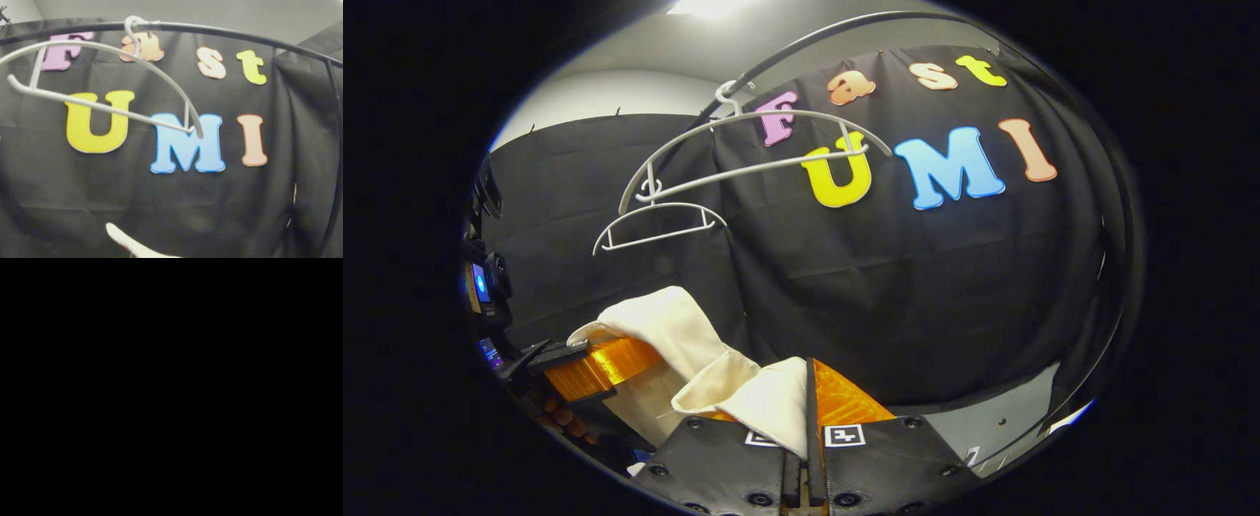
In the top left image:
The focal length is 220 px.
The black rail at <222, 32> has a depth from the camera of 39.4 centimetres.
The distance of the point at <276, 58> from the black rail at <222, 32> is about 112.7 centimetres.
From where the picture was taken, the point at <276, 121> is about 119.1 centimetres away.
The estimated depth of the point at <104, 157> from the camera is 91.8 centimetres.
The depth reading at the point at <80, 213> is 79.0 centimetres.
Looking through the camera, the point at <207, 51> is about 125.6 centimetres away.
